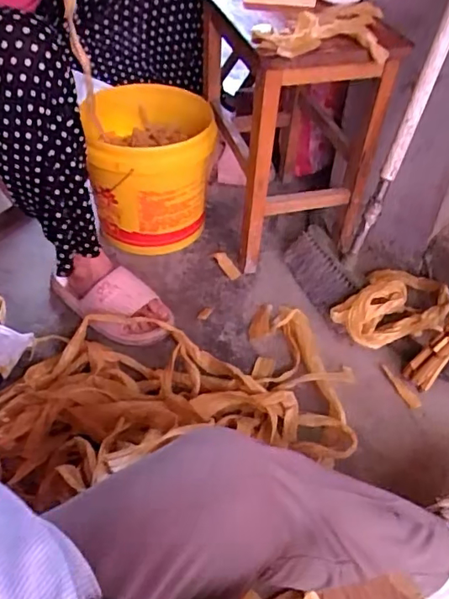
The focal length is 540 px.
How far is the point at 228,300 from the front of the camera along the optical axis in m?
0.99

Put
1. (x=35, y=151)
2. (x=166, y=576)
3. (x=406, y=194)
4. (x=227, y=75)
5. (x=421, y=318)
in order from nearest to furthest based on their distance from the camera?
(x=166, y=576) → (x=35, y=151) → (x=421, y=318) → (x=406, y=194) → (x=227, y=75)

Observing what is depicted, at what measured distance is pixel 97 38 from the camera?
3.240 feet

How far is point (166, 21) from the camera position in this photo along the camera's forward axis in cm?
101.9

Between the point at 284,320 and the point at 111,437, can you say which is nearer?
the point at 111,437

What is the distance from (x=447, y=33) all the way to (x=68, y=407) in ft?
2.37

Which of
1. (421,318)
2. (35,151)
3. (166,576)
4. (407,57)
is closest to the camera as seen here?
(166,576)

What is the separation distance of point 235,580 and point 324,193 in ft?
2.32

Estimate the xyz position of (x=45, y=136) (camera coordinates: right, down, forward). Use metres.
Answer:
(-0.231, -0.211, 0.689)

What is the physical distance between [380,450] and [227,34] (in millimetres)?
704

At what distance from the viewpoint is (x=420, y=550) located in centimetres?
53.5

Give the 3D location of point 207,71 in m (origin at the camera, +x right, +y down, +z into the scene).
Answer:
(-0.034, -0.451, 1.052)

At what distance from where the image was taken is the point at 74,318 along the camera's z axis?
0.94 meters

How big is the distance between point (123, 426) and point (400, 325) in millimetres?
471

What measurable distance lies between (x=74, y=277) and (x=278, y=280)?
375 mm

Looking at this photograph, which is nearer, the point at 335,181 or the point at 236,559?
the point at 236,559

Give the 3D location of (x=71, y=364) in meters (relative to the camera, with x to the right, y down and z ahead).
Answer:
(-0.234, 0.099, 0.821)

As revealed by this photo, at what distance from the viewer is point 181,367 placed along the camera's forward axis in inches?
33.85

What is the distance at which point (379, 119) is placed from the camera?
0.88 meters

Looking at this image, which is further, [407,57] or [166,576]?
[407,57]

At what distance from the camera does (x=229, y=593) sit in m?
0.39

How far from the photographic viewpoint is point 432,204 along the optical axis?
39.12 inches

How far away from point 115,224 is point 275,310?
13.50 inches
